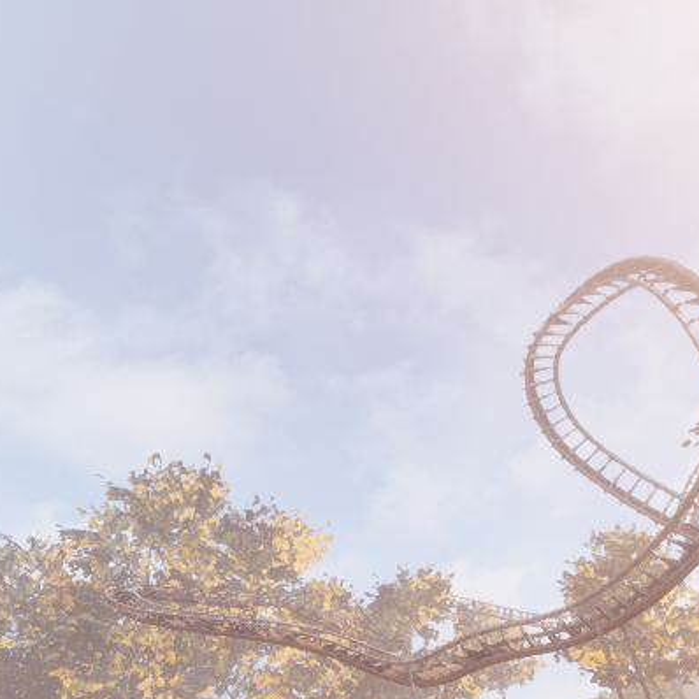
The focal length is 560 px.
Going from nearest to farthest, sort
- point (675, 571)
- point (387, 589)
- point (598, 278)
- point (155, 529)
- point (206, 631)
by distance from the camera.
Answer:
1. point (675, 571)
2. point (598, 278)
3. point (206, 631)
4. point (387, 589)
5. point (155, 529)

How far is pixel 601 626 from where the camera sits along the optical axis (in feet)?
74.0

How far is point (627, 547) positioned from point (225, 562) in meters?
44.4

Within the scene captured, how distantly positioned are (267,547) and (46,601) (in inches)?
898

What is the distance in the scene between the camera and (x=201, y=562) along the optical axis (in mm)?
64731

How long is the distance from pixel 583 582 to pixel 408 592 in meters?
22.5

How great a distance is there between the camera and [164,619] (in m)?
38.3

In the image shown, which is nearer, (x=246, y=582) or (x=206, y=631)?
(x=206, y=631)

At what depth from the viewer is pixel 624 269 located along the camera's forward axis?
25.0 m

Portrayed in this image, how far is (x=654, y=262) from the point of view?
2399 cm

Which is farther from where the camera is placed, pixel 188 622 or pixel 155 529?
pixel 155 529

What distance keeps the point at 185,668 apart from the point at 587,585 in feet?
141

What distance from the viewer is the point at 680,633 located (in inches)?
1433

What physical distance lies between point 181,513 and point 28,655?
79.0 feet

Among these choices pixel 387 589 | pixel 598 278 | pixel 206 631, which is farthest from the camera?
pixel 387 589

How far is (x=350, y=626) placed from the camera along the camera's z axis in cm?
5604

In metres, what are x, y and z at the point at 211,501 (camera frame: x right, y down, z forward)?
(-18.15, 20.16, 74.01)

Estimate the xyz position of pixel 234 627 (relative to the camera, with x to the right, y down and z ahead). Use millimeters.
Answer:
(-7177, 17439, 35018)

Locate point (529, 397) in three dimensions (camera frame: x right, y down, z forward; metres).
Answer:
(10.02, 2.75, 31.21)

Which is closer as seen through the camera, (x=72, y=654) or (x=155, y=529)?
(x=72, y=654)

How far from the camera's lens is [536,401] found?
105ft

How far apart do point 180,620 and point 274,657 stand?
37.1 meters

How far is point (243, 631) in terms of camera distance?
35606mm
